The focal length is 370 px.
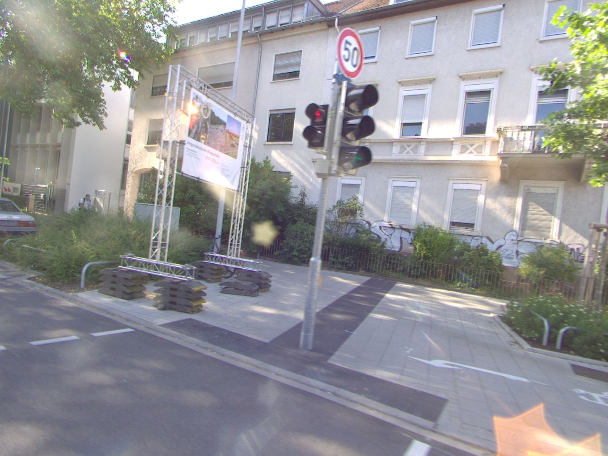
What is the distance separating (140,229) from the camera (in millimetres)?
11825

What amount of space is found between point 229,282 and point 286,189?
6.08 m

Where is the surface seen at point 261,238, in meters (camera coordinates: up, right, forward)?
(-0.38, -1.67, 14.69)

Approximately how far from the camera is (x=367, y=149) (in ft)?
15.5

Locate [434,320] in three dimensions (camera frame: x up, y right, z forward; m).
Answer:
(-1.82, 2.67, 7.56)

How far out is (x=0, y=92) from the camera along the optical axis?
1682cm

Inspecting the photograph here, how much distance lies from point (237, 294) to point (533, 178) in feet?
39.5

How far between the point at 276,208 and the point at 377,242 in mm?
4595

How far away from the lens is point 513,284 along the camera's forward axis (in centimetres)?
1389

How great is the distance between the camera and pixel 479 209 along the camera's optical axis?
48.5 feet

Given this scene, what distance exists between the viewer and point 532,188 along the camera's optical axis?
13.9 m

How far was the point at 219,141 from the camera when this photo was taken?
25.4ft

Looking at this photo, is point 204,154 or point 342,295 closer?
point 204,154

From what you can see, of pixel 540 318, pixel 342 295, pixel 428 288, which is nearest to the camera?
pixel 540 318

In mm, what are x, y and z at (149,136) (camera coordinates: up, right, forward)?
(6023, -10673, 26156)

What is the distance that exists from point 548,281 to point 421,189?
5870 mm

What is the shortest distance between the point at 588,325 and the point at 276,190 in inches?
437

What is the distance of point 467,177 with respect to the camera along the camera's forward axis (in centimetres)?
1510

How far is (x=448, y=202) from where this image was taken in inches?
606

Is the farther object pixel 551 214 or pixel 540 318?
pixel 551 214

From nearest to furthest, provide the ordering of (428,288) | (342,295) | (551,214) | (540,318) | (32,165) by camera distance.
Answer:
(540,318) → (342,295) → (428,288) → (551,214) → (32,165)

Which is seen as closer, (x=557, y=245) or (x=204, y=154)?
(x=204, y=154)

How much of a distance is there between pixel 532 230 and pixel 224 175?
1177cm
